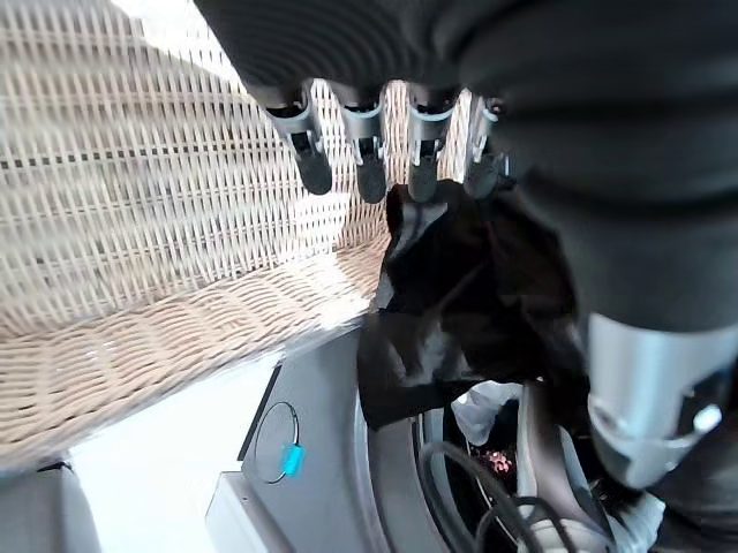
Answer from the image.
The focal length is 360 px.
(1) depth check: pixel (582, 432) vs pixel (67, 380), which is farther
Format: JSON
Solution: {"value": "pixel (582, 432)"}
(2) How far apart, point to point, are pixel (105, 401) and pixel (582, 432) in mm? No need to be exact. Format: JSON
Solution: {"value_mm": 268}
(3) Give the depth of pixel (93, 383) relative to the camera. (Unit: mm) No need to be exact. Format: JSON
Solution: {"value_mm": 189}
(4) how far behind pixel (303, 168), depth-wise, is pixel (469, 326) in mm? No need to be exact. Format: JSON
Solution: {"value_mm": 71}
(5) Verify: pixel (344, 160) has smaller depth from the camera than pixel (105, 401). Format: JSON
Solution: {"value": false}
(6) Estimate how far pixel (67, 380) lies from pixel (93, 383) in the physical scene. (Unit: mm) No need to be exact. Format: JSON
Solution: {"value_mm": 13}
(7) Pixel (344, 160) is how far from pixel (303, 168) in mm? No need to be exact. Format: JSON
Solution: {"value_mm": 159}
